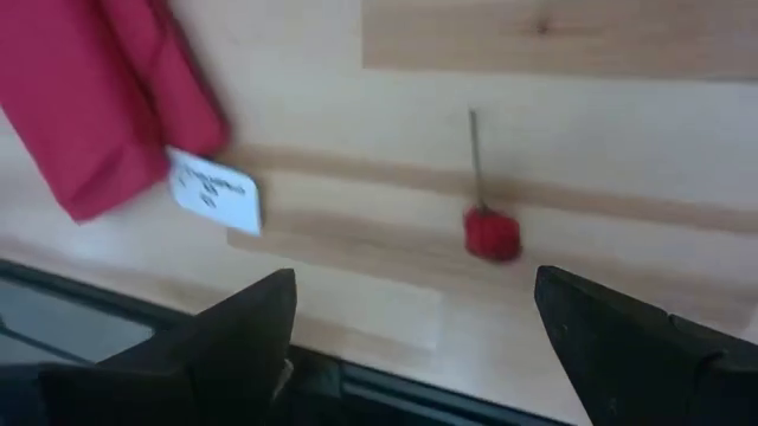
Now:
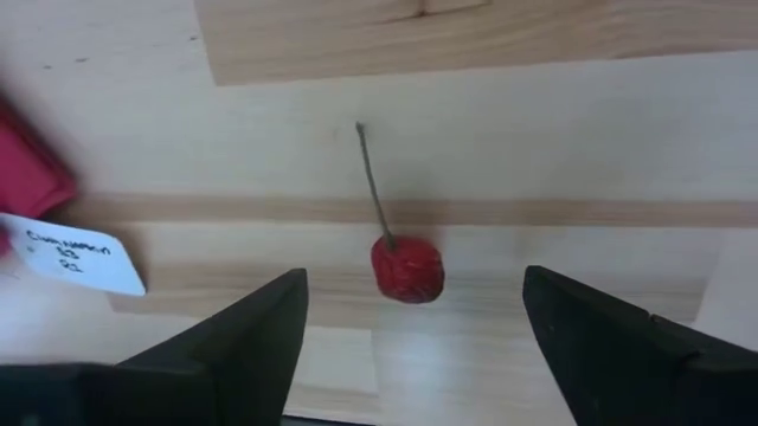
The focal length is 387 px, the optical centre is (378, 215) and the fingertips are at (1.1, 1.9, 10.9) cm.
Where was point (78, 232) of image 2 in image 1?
[225, 172]
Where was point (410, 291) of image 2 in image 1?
[493, 251]
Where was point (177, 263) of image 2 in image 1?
[294, 209]
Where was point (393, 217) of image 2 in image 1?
[487, 192]
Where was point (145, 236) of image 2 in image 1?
[275, 182]
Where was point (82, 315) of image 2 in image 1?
[203, 245]
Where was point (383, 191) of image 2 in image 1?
[486, 167]
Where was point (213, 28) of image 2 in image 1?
[372, 24]
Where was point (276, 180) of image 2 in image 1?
[394, 150]
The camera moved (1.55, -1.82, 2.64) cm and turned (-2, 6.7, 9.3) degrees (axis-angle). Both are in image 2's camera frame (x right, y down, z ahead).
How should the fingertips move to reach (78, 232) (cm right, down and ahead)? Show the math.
Same point in image 1: (225, 172)
Lens distortion: small
Corrected for the turn = (225, 172) rotated by (2, -6.7, -9.3) degrees = (163, 186)
Disparity in x = 163 - 78 = 85 px
Pixels from centre = 163 - 378 = -215 px
Depth = (focal length * move right - pixels from centre * move ahead) / disparity = (387 * 1.55 - (-215) * 2.64) / 85 = (599.85 - (-567.6)) / 85 = 1167.45 / 85 = 13.7 cm
Right of the camera: about -10.8 cm
Down from the camera: about 0.6 cm
From the fingertips = (right, down, depth) - fingertips = (-10.8, 0.6, 13.7) - (1.1, 1.9, 10.9) = (-11.9, -1.3, 2.8) cm
Is that point where the fingertips would close? no
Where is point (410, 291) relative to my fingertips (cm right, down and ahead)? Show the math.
Same point in image 1: (493, 251)
Lens distortion: small
Corrected for the turn = (493, 251) rotated by (2, -6.7, -9.3) degrees = (448, 222)
Disparity in y = 222 - 291 = -69 px
Pixels from centre = 222 - 215 = 7 px
Depth = (focal length * move down - pixels from centre * move ahead) / disparity = (387 * (-1.82) - 7 * 2.64) / (-69) = (-704.34 - 18.48) / (-69) = -722.82 / (-69) = 10.5 cm
Right of the camera = (x - centre x) * depth / focal length = (410 - 378) * 10.5 / 387 = 0.9 cm
Down from the camera = (y - centre y) * depth / focal length = (291 - 215) * 10.5 / 387 = 2.1 cm
From the fingertips = (right, down, depth) - fingertips = (0.9, 2.1, 10.5) - (1.1, 1.9, 10.9) = (-0.2, 0.2, -0.4) cm
Is that point where the fingertips would close? yes
